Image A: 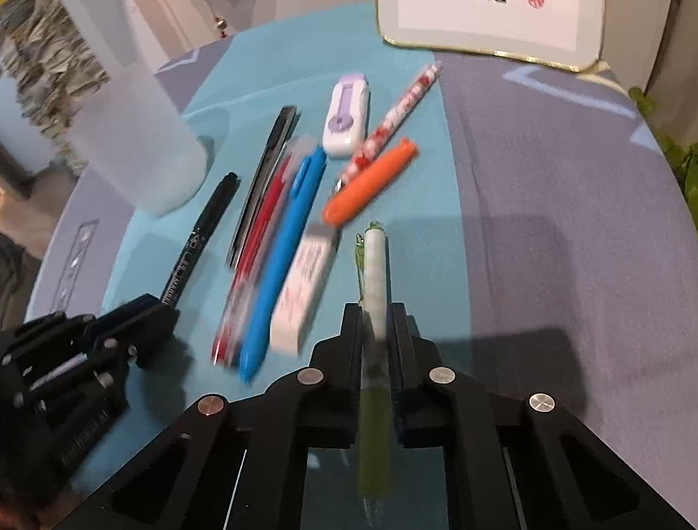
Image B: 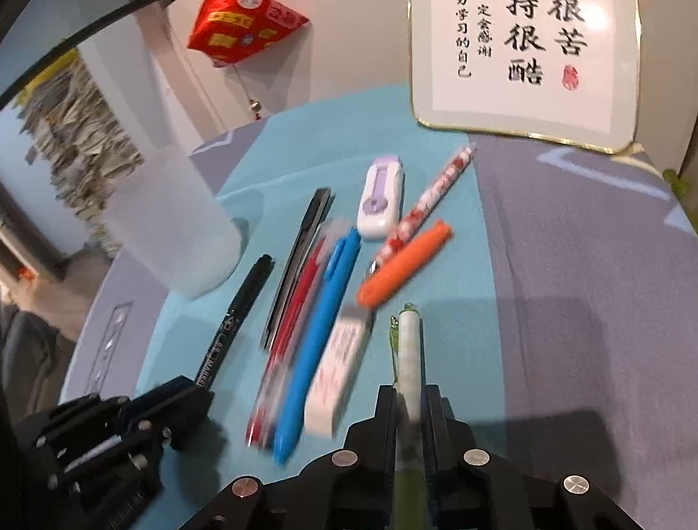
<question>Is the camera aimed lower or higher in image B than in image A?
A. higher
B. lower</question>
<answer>A</answer>
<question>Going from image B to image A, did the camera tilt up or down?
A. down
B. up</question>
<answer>A</answer>
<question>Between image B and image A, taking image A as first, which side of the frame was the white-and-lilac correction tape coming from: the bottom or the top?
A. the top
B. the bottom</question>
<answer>A</answer>
